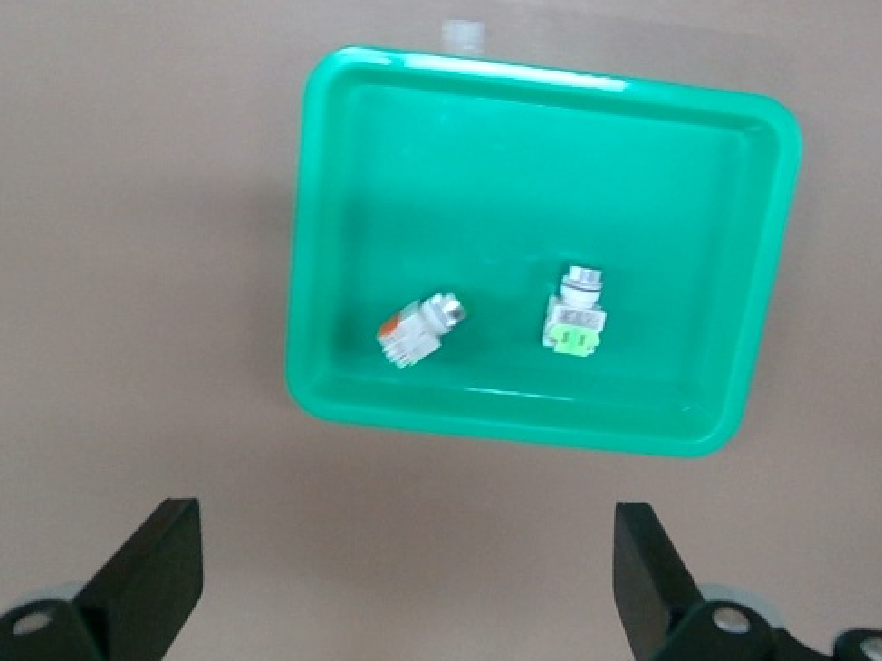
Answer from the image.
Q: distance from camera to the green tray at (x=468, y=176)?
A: About 49.2 cm.
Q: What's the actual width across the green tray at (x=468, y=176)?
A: About 32.8 cm.
